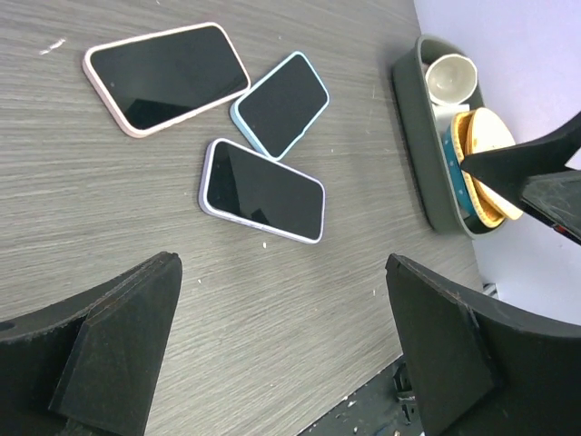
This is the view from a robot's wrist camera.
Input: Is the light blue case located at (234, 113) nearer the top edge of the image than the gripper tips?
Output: Yes.
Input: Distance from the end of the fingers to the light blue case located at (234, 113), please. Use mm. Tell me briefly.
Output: Estimated at 247mm.
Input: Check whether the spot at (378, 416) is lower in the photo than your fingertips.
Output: Yes.
